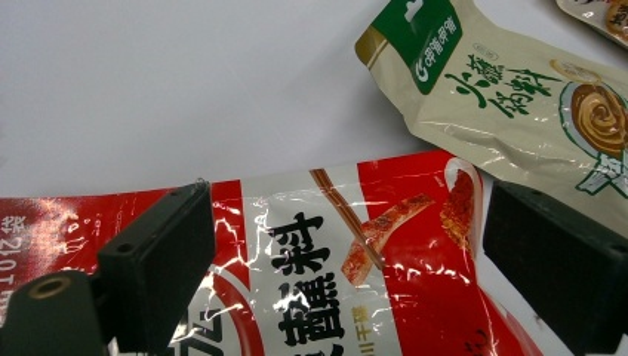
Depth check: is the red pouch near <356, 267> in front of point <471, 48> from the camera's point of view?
Yes
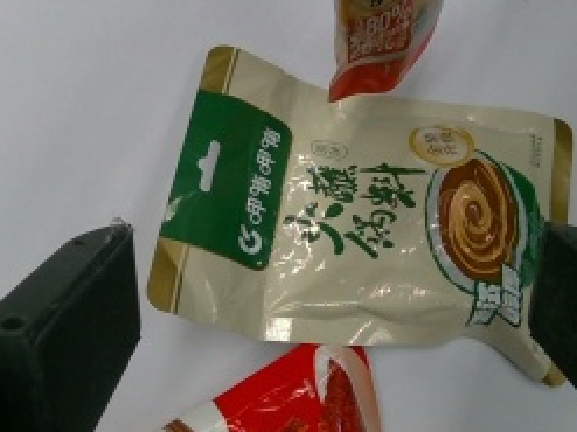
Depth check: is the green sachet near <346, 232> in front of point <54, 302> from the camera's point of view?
No
